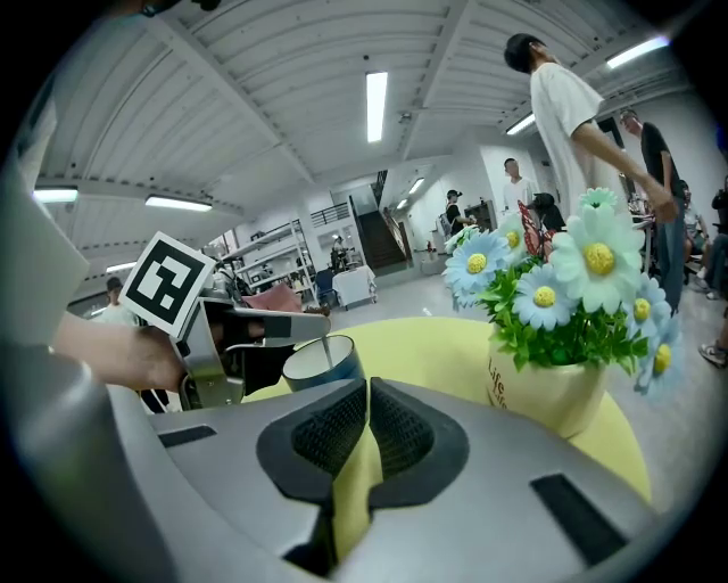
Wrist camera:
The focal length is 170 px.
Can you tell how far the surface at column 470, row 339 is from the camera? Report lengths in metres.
Approximately 0.269 m.
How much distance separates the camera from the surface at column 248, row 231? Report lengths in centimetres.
Estimated at 496.7 cm.
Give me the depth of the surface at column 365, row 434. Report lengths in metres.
Close to 0.162 m.
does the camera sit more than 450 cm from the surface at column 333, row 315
No.
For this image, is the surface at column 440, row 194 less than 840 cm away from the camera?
Yes.
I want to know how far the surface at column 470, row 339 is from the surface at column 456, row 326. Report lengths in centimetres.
Approximately 5.8 cm.
